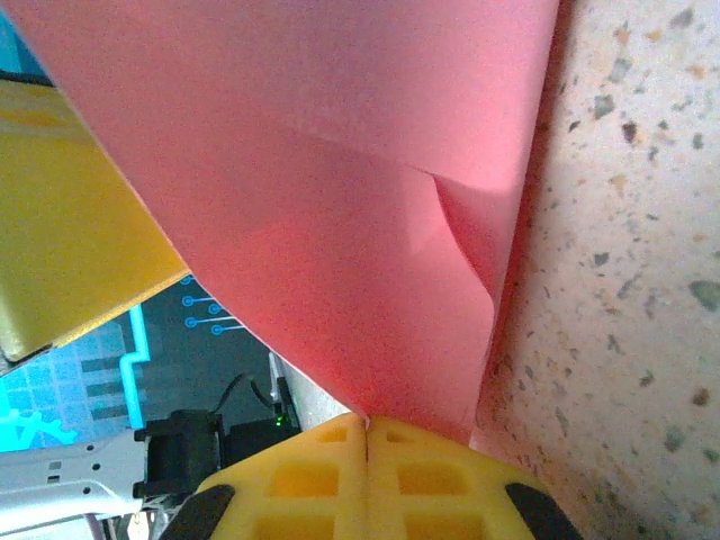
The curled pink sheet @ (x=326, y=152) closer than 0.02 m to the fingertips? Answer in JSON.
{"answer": false}
